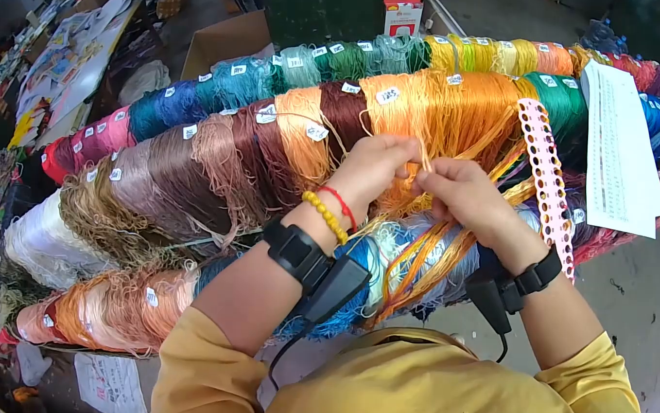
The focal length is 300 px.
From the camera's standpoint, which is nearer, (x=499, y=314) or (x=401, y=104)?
(x=499, y=314)

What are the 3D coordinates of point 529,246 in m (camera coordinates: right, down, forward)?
(0.180, 0.032, 0.226)

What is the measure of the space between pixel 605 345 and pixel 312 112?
0.41 m

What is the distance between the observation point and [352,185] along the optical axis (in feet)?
0.87

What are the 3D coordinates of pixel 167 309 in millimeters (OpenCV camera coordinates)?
(-206, 119, 319)

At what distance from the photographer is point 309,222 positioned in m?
0.26

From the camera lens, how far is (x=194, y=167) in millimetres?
351

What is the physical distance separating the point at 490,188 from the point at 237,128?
11.38 inches

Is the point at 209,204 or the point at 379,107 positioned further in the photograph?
the point at 209,204

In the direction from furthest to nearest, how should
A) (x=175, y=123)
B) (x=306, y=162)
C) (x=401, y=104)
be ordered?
1. (x=175, y=123)
2. (x=306, y=162)
3. (x=401, y=104)

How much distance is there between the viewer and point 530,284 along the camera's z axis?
0.752 feet

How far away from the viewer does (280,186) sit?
1.324 ft

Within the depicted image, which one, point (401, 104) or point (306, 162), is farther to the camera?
point (306, 162)

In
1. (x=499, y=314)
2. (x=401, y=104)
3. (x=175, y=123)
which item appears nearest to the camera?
(x=499, y=314)

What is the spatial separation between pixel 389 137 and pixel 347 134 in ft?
0.20

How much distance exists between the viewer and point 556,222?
0.32m

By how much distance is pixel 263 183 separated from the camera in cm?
42.7

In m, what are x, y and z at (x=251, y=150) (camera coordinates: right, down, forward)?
(-0.097, -0.071, 0.358)

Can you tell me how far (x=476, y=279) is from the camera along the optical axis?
257 millimetres

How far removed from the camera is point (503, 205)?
245 mm

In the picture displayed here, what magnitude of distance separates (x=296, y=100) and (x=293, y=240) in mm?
181

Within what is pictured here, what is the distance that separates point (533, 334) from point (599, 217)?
0.829 feet

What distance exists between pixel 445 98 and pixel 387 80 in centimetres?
7.8
